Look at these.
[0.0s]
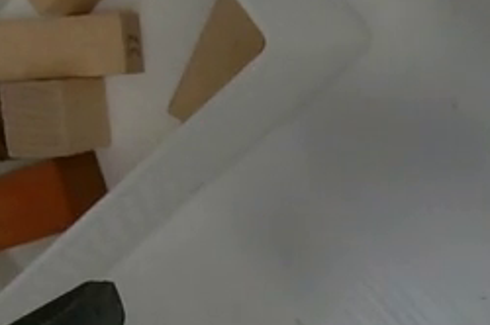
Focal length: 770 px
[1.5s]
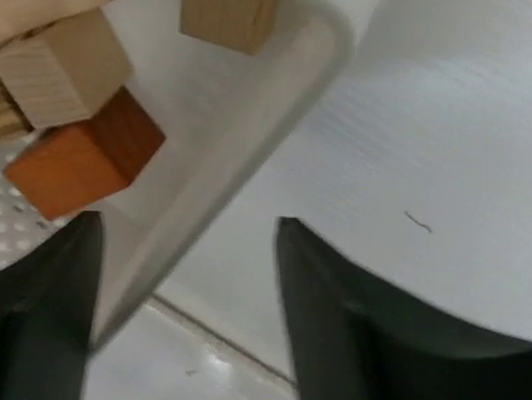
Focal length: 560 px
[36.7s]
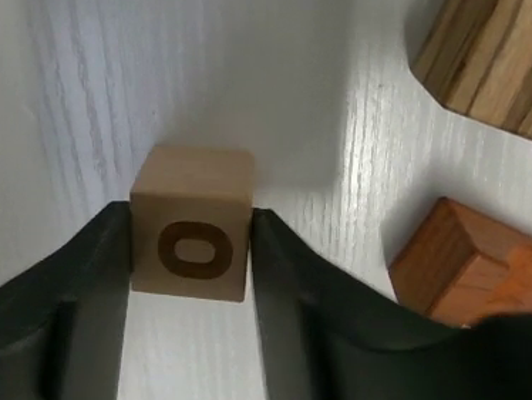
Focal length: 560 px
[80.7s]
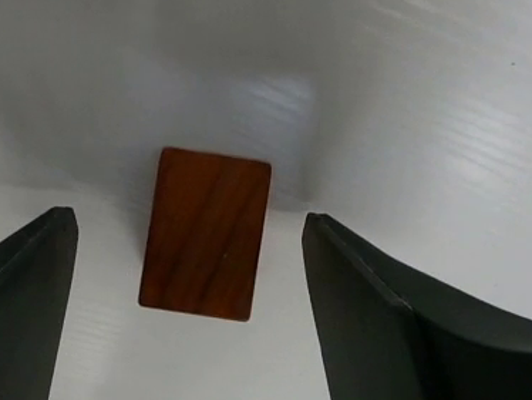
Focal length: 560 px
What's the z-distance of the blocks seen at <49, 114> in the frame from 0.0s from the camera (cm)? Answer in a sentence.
The blocks seen at <49, 114> in the frame from 0.0s sits about 30.5 cm away.
